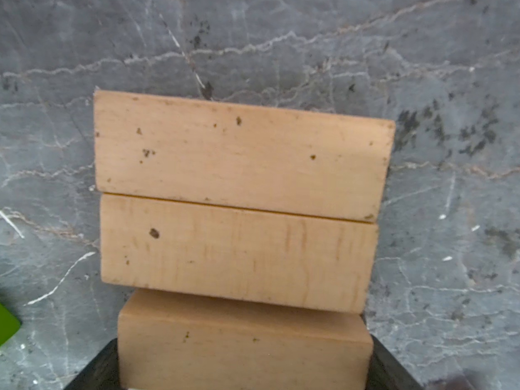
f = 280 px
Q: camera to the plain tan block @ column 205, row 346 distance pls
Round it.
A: about 8 cm
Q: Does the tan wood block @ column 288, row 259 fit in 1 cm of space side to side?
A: no
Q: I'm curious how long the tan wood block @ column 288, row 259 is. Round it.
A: about 7 cm
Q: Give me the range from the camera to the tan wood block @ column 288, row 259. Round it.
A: about 8 cm
